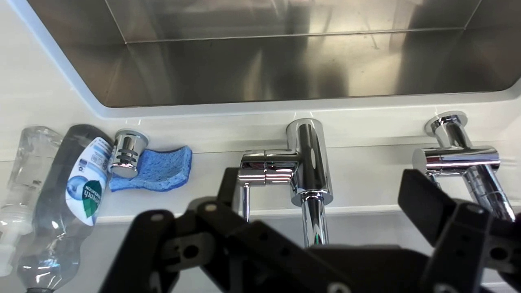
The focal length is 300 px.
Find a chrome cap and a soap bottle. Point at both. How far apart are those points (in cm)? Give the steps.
Chrome cap: at (129, 152), depth ≈ 40.2 cm
Soap bottle: at (83, 179), depth ≈ 36.9 cm
Offset in the image plane ≈ 5.3 cm
Depth offset = 40.2 − 36.9 = 3.3 cm
Distance = √(offset in the image plane² + depth offset²) = √(5.3² + 3.3²) = 6.2 cm
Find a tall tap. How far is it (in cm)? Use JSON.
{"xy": [310, 162], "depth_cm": 37.6}
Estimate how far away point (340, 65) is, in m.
0.444
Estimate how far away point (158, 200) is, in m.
0.430
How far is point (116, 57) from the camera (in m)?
0.459
